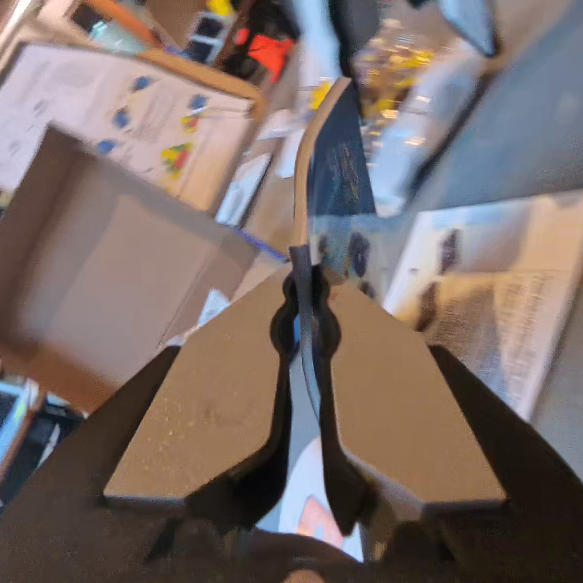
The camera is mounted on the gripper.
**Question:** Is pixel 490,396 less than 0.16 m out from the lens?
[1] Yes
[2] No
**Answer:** [1]

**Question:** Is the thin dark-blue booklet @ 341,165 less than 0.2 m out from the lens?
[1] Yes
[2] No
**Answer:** [1]

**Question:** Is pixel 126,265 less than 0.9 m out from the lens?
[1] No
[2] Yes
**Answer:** [2]

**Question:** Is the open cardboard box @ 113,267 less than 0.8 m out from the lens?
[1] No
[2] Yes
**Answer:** [2]

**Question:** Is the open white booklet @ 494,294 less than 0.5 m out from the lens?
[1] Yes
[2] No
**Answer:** [1]

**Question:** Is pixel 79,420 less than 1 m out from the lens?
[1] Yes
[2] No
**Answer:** [2]

